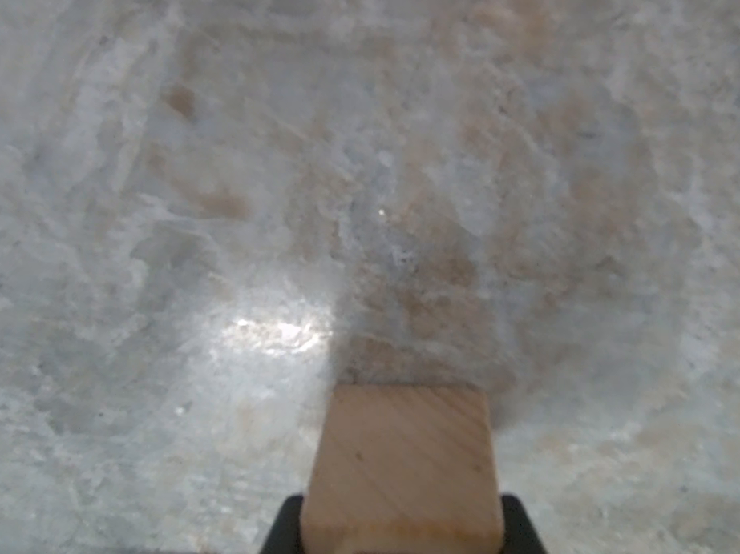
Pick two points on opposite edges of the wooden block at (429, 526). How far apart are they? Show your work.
Physical size ~ 3.0 cm
Opposite edges: (300, 522), (502, 529)
Apparent size = sqrt((502 - 300)**2 + (529 - 522)**2) = 202 px
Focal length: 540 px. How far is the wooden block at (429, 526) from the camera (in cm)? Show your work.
Depth = focal length * physical size / apparent size = 540 * 3.0 / 202 = 8.0 cm
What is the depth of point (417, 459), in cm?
9.0
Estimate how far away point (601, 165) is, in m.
0.089
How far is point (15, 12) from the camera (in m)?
0.084
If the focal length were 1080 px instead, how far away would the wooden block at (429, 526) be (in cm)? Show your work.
Depth = focal length * physical size / apparent size = 1080 * 3.0 / 202 = 16.0 cm
